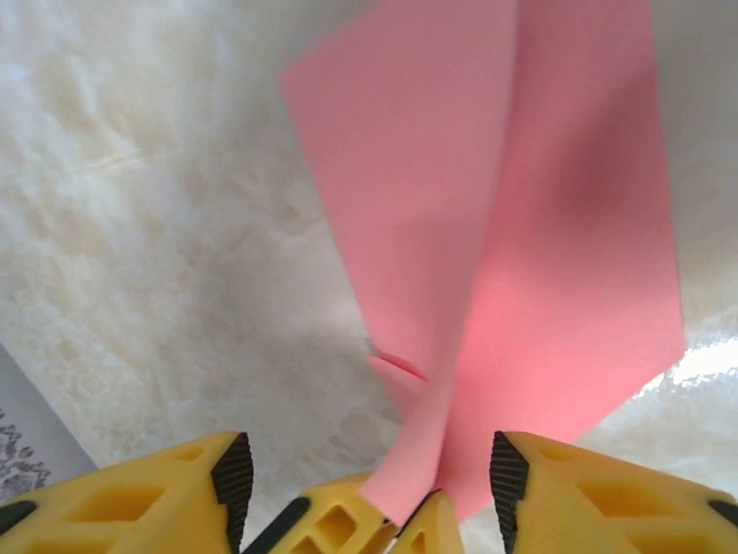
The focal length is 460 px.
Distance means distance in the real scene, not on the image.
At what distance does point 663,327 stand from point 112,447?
529mm

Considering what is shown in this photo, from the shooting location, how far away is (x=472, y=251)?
0.13 metres

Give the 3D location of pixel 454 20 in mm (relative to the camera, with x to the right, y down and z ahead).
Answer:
(20, -62, 106)

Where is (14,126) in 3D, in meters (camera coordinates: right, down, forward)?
(-0.207, -0.091, 0.262)

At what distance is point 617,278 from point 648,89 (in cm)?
4.4

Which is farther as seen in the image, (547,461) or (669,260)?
(669,260)

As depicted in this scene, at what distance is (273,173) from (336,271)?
0.136ft

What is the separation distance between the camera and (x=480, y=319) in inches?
5.52

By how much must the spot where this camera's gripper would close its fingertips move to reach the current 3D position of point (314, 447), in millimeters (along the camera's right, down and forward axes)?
(-29, 50, 141)

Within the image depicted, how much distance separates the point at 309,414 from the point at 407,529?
97 mm

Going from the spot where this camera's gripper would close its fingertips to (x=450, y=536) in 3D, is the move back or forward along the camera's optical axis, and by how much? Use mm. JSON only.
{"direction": "forward", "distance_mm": 44}

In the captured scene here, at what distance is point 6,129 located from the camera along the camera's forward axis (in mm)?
271

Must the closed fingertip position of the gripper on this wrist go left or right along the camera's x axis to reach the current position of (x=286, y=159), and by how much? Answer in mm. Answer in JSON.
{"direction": "left", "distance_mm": 29}

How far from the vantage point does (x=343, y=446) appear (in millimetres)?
218

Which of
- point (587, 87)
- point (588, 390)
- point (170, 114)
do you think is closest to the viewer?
point (587, 87)

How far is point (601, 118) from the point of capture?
99 mm

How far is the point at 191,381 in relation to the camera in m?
0.28

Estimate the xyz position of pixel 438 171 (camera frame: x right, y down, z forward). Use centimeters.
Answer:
(1.9, -3.1, 12.6)

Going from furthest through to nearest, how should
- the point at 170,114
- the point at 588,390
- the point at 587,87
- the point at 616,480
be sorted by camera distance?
the point at 170,114, the point at 588,390, the point at 587,87, the point at 616,480

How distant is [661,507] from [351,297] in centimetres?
11.9

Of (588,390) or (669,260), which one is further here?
(588,390)

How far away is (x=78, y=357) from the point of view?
0.40 metres

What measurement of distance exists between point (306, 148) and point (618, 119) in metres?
0.09

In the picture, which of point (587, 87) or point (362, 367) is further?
point (362, 367)

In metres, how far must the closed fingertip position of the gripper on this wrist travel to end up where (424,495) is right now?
0.06

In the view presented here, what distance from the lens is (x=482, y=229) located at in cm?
12.6

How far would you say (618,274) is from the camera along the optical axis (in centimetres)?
11.1
